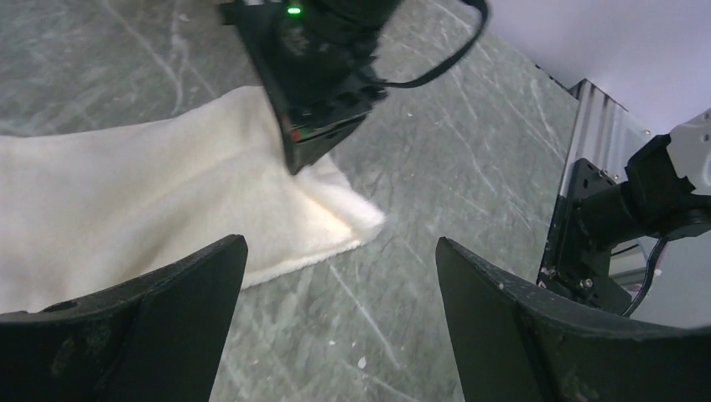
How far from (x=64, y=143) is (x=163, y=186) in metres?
0.075

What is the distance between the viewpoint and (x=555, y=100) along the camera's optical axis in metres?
0.539

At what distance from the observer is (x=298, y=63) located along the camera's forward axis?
0.208 meters

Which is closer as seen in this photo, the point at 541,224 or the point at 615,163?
the point at 541,224

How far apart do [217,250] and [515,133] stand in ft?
1.457

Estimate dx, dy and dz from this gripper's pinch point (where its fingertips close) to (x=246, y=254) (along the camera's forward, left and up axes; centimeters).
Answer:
(0.9, 4.1, -0.5)

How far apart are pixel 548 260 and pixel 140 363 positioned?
415 millimetres

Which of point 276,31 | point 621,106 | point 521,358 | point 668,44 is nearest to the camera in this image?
point 521,358

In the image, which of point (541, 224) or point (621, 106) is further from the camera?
point (621, 106)

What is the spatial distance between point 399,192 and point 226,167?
16.6cm

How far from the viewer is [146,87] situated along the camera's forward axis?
30.9 cm

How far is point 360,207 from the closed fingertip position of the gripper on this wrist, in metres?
0.152

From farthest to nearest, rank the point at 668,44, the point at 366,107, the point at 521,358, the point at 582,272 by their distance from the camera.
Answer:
the point at 668,44 > the point at 582,272 > the point at 366,107 > the point at 521,358

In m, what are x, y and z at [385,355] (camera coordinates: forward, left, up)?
(0.291, -0.025, -0.123)

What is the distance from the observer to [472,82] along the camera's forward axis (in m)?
0.480

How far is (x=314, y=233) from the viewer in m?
0.294

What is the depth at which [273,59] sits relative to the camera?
21.4cm

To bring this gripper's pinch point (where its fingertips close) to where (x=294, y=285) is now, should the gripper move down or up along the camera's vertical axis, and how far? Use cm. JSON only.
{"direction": "down", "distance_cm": 4.8}

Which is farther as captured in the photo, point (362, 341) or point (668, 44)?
point (668, 44)

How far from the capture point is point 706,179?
298 mm

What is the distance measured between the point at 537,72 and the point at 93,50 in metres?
0.567

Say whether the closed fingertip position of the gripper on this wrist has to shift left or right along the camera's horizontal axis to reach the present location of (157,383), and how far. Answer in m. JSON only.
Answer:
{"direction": "left", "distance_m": 0.041}

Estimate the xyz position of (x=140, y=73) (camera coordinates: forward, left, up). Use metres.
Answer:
(0.312, 0.187, 0.113)

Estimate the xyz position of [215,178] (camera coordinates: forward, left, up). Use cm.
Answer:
(27.7, 10.6, 1.9)

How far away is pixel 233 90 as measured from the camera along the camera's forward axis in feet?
1.115

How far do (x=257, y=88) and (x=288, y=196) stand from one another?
11.4 cm

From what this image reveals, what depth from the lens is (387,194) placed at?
356mm
